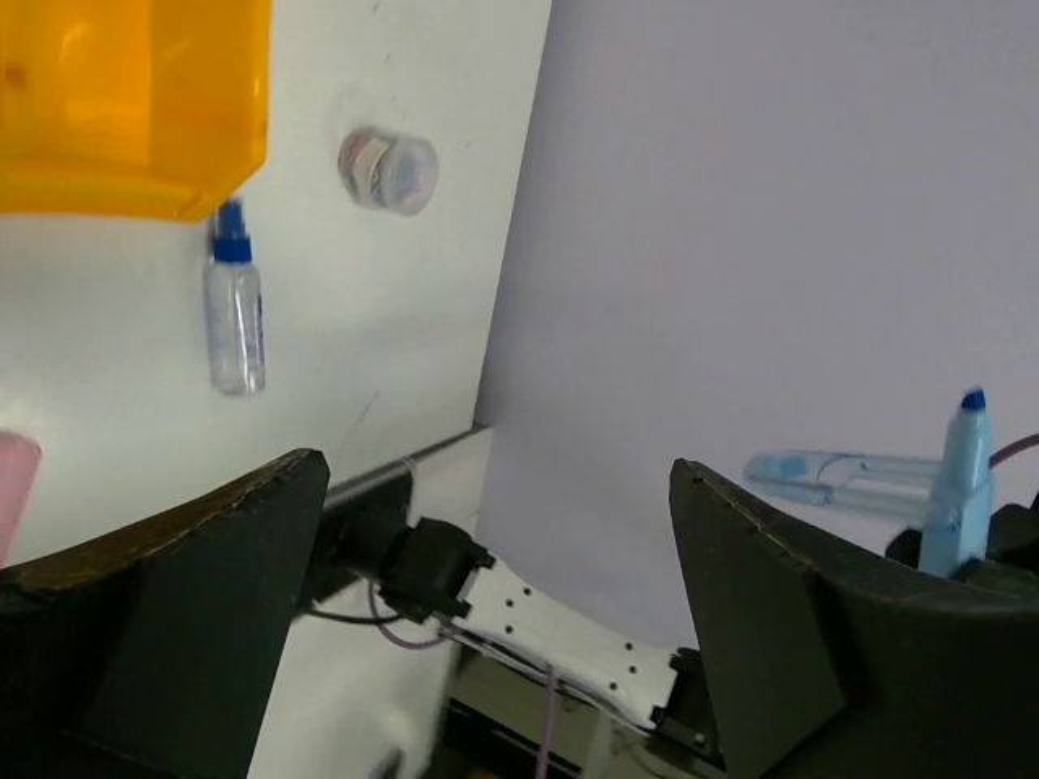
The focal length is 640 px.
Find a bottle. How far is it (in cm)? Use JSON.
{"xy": [232, 276], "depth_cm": 39.9}
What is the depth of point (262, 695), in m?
0.116
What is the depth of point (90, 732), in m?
0.071
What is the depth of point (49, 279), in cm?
32.2
